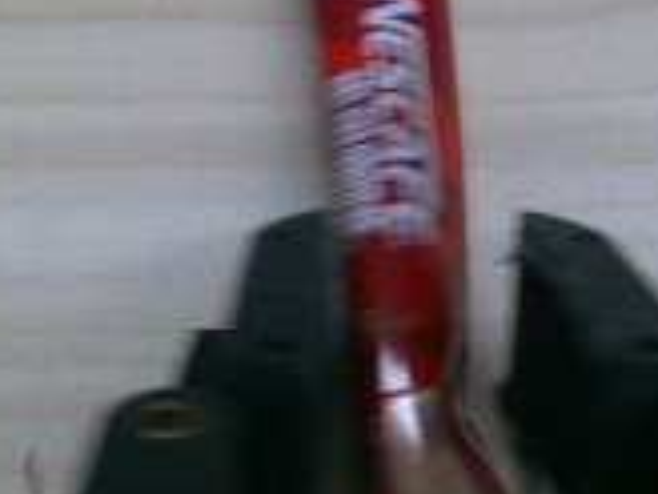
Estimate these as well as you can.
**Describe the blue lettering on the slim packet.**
The lettering on the packet is white, not blue.

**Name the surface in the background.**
Light, wood-grained surface

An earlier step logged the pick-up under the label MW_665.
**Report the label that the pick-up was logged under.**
The pick-up was logged under the label MW_665.

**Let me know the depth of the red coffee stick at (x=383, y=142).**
approximately 9.8 centimetres

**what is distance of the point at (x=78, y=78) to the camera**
approximately 13.1 centimetres

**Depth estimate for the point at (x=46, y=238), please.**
approximately 12.1 centimetres

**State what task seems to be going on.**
Grasping a slim packet

